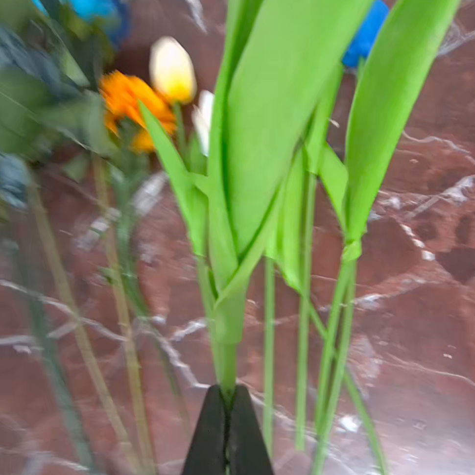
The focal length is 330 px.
Which side border of the image, left or right, has less space between it and the orange bloom?
Left.
Were the photo reflected across its horizontal midline, where would the orange bloom end up, left or right?
Left.
